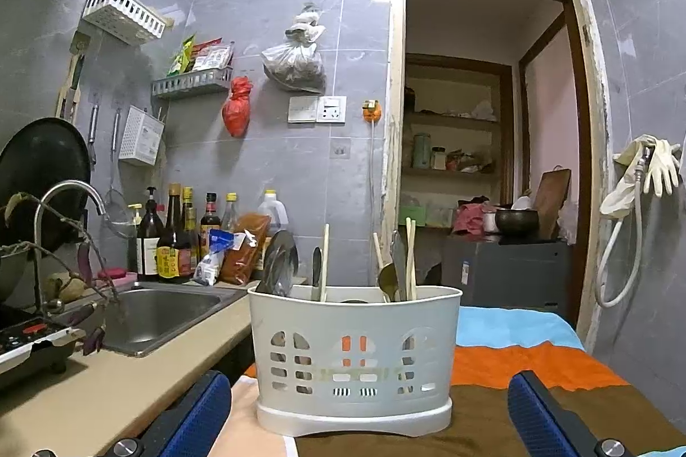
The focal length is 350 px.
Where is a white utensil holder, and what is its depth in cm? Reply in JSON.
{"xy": [336, 366], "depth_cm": 27.3}
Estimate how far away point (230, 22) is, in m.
0.882
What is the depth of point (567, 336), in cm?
55.0
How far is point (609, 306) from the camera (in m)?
0.893
